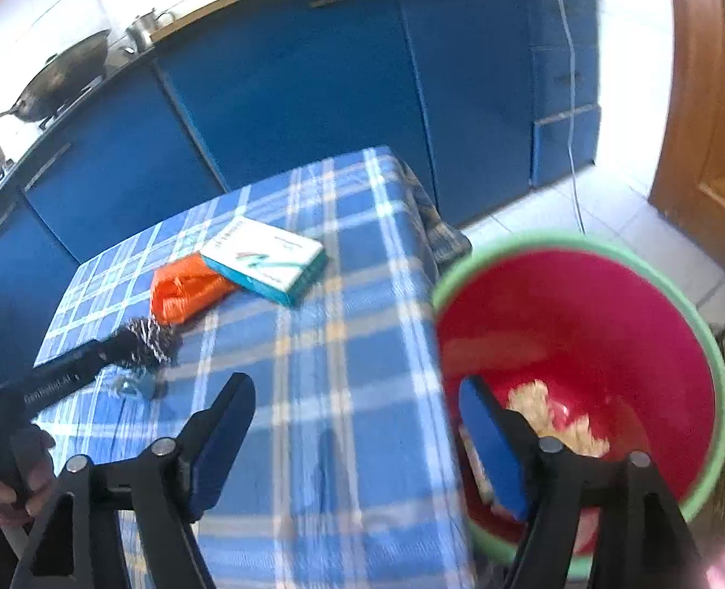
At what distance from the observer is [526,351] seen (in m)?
0.336

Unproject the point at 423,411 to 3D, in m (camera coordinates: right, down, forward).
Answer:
(0.031, 0.061, 0.163)

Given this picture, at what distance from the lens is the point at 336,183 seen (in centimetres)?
32.1

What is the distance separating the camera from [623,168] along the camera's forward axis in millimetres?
905

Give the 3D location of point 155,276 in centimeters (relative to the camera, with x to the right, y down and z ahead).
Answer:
(-18.3, -1.6, 25.4)

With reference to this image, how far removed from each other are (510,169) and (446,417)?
0.960 m

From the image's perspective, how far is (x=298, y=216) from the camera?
302 millimetres

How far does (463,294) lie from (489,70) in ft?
2.348

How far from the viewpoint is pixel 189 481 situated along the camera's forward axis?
0.213 feet

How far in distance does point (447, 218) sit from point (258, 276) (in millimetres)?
809

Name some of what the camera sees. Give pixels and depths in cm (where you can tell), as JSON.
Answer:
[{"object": "cable", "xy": [572, 107]}, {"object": "scrubber", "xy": [151, 338], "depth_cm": 21.8}, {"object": "wooden door", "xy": [711, 93]}]

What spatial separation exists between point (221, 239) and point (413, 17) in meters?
0.613

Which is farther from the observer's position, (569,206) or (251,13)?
(569,206)

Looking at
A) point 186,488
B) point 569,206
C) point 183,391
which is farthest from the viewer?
point 569,206

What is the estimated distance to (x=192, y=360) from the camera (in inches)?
9.06

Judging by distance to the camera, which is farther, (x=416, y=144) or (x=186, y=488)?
(x=416, y=144)

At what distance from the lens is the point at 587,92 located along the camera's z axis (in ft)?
2.579

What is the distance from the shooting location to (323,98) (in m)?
0.566
